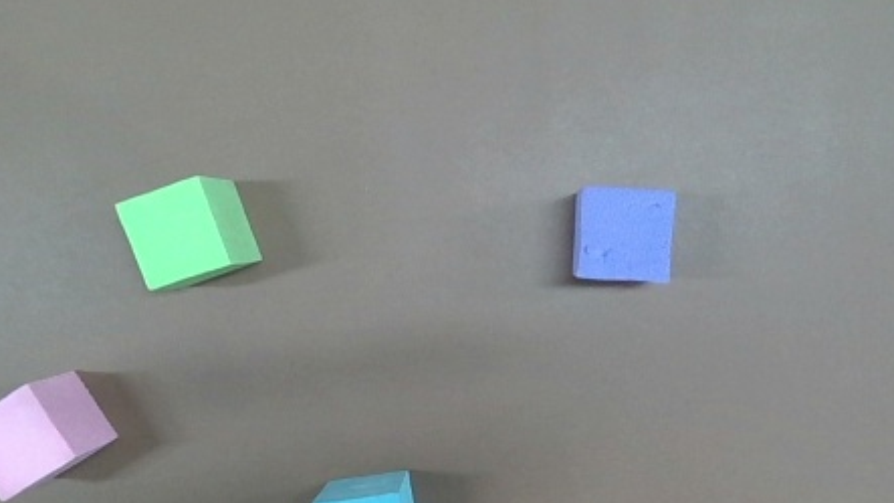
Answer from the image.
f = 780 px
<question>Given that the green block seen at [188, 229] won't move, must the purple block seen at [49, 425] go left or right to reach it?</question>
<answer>right</answer>
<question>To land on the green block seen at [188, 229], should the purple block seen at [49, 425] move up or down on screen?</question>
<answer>up</answer>
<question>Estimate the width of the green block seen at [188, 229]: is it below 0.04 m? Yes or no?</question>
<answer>no</answer>
